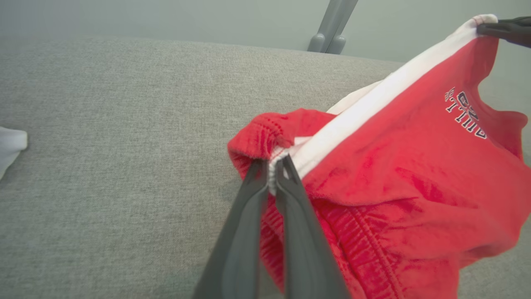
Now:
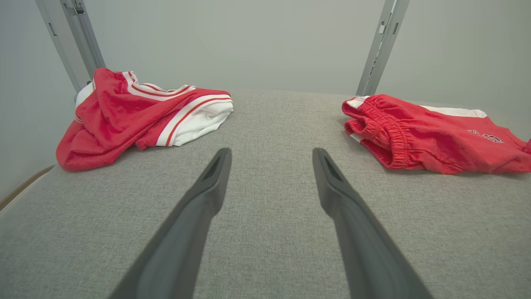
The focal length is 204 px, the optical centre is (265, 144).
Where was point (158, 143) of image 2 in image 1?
out of view
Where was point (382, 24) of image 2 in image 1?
out of view
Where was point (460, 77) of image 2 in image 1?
[447, 19]
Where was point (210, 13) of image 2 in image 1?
out of view
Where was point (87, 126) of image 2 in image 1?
out of view
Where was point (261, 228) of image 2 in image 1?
out of view
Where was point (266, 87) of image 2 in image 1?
[184, 15]
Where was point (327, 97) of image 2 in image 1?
[274, 69]
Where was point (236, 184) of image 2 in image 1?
out of view
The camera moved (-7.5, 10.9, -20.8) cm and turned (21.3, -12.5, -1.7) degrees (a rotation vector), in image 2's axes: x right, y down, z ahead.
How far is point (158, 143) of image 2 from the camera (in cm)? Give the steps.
Match in image 1: out of view, so can't triangulate
Depth by eye ≈ 27.0 cm
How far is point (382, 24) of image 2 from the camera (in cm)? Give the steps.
Match in image 1: out of view, so can't triangulate
Depth by eye ≈ 65.5 cm
